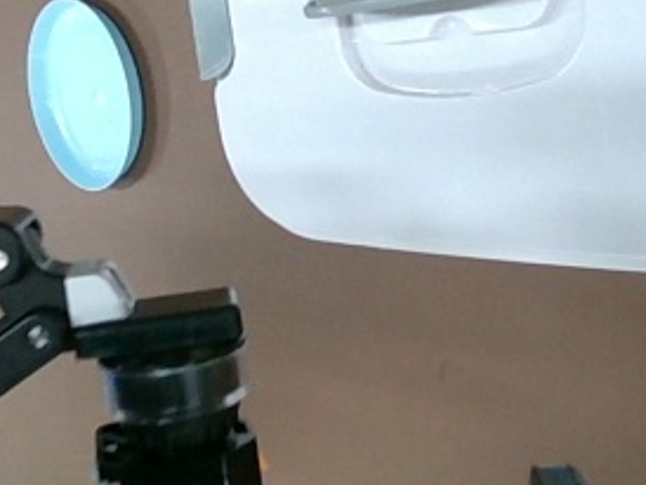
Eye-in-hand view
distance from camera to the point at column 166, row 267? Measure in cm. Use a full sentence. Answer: In this image, the depth of the point at column 166, row 267 is roughly 84.7 centimeters.
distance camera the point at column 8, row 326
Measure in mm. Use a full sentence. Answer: The estimated depth of the point at column 8, row 326 from the camera is 224 millimeters.
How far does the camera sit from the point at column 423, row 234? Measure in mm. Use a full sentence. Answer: The camera is separated from the point at column 423, row 234 by 411 millimeters.
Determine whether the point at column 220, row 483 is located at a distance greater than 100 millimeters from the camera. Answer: yes
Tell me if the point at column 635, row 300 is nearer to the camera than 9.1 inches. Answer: no
